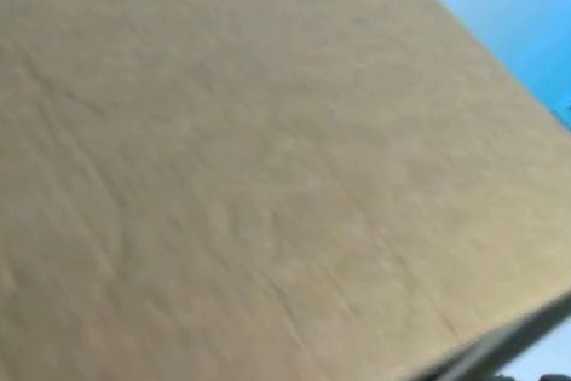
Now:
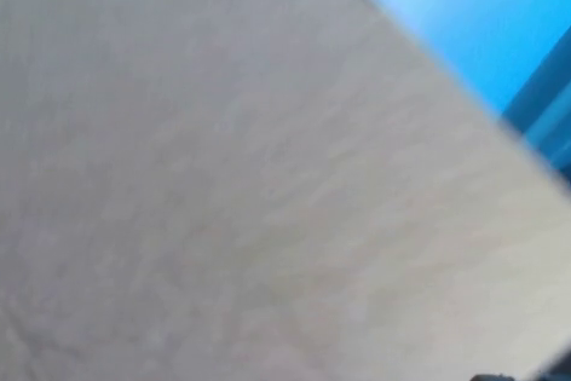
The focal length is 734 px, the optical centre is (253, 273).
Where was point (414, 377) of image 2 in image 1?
[475, 225]
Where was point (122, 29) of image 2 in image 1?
out of view
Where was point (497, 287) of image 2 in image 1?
[552, 174]
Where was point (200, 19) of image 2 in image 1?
out of view
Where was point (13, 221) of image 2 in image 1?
out of view
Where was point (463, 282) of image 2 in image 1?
[520, 160]
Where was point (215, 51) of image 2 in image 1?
out of view
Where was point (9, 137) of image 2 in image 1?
out of view
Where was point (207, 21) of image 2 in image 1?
out of view
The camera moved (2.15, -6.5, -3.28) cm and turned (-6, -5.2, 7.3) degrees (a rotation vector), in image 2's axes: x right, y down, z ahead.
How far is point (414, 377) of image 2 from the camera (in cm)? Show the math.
In image 1: (475, 225)
Lens distortion: small
With the camera's turn undone = (475, 225) rotated by (6, 5.2, -7.3) degrees = (540, 111)
Parallax in y = 111 - 377 = -266 px
Pixels from centre = 111 - 273 = -162 px
Depth = (focal length · move down - pixels from centre · move ahead) / parallax = (734 · (-6.5) - (-162) · (-3.28)) / (-266) = (-4771 - 531.36) / (-266) = -5302.36 / (-266) = 19.9 cm
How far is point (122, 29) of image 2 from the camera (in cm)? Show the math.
In image 1: out of view, so can't triangulate
Estimated depth ≈ 24.8 cm
